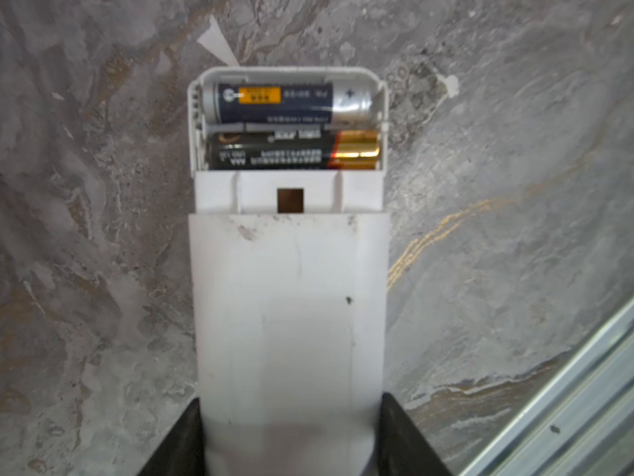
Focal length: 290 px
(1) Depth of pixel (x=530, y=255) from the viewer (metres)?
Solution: 0.153 metres
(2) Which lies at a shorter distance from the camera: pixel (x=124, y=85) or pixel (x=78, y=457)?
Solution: Pixel (x=124, y=85)
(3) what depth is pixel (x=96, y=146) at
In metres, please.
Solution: 0.106 metres
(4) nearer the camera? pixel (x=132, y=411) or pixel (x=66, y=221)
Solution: Pixel (x=66, y=221)
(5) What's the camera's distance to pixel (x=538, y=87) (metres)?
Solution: 0.137 metres
